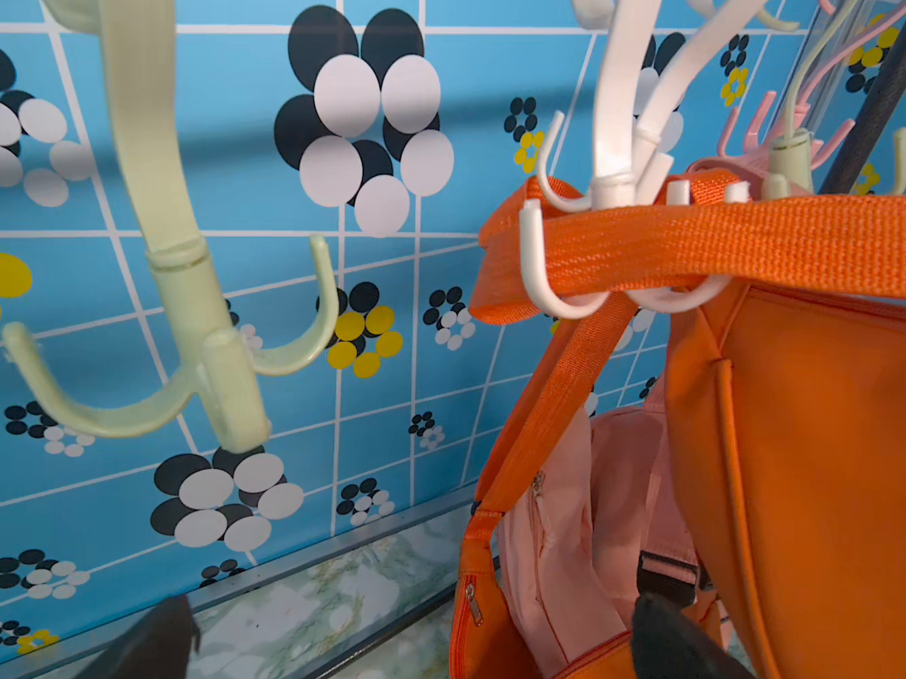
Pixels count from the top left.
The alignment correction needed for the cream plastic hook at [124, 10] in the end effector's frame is 5.0 cm to the left and 10.4 cm up.
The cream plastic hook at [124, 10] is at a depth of 8.2 cm.
